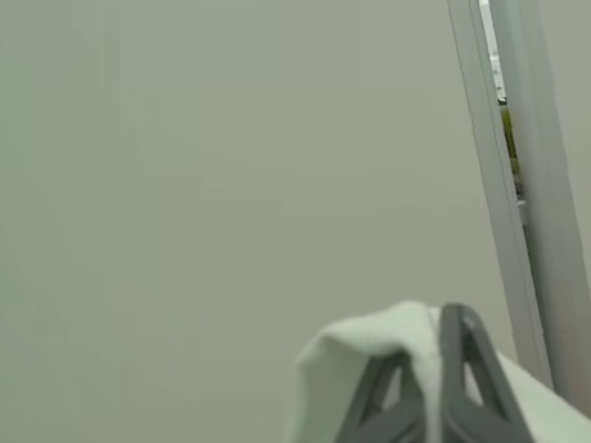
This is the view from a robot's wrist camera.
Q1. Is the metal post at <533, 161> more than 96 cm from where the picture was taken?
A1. No

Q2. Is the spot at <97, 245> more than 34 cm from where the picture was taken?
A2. Yes

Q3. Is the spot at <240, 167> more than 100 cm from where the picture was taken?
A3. No

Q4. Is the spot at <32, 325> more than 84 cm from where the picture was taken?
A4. No

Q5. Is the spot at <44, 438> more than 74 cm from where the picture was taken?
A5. No

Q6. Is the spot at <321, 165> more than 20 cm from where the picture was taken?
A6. Yes

